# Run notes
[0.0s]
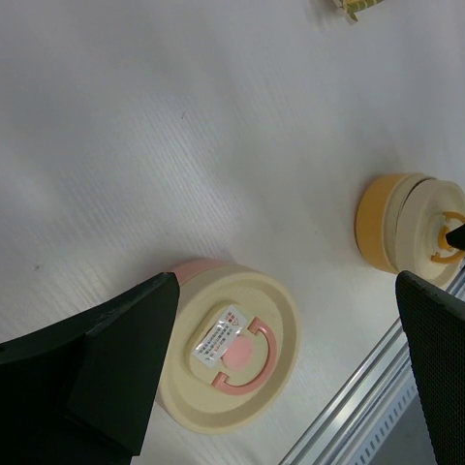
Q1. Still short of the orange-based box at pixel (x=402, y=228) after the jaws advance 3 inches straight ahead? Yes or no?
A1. yes

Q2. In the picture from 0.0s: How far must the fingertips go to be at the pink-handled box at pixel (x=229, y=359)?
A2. about 5.2 inches

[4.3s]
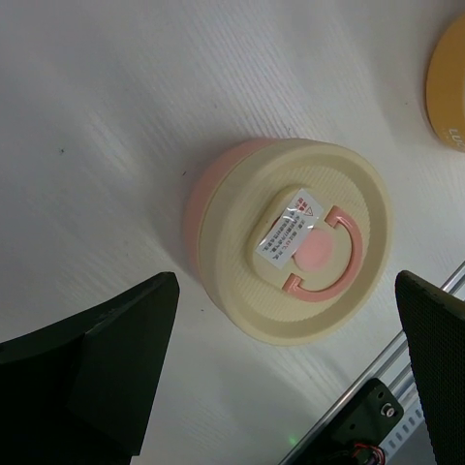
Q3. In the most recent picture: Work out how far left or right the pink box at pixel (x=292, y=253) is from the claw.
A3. 0.2 inches to the right

